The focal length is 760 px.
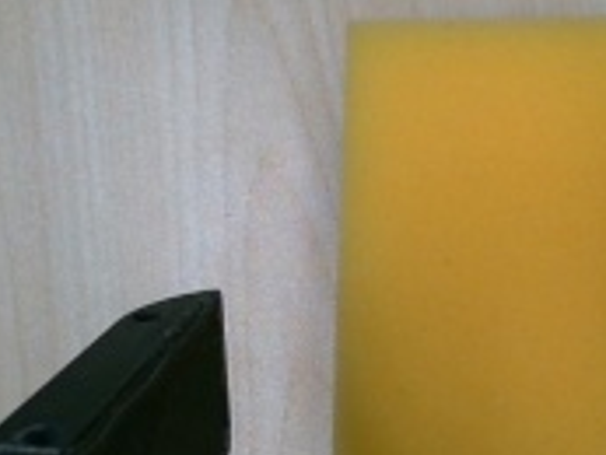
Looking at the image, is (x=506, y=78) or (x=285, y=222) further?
(x=285, y=222)

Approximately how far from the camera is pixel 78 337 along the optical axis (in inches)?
6.48

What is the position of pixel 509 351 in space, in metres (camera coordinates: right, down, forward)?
(0.031, 0.019, 0.111)

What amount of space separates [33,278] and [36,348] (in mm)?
15

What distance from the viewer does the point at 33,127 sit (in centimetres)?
17.9

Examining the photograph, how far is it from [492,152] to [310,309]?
0.178 ft

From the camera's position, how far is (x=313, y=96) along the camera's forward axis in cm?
16.5

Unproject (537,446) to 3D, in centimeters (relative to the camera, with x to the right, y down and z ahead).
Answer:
(3.5, 3.2, 10.7)

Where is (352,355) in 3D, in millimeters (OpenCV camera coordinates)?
(8, 20, 118)

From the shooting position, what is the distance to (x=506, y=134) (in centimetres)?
11.9

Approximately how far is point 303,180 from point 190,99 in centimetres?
3.1

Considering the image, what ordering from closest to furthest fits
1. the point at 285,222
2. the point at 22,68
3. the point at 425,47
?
the point at 425,47, the point at 285,222, the point at 22,68

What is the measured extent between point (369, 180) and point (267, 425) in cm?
5.7

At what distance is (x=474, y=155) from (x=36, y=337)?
0.327ft

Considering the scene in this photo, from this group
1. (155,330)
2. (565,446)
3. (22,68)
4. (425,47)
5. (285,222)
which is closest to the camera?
(155,330)

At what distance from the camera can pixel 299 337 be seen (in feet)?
0.506

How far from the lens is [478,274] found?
0.115 m

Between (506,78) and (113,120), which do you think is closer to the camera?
(506,78)

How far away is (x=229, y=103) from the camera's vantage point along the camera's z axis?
0.169 m

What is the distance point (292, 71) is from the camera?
0.550ft

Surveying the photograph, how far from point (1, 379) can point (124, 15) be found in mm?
82

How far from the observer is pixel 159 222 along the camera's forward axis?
16.7 cm
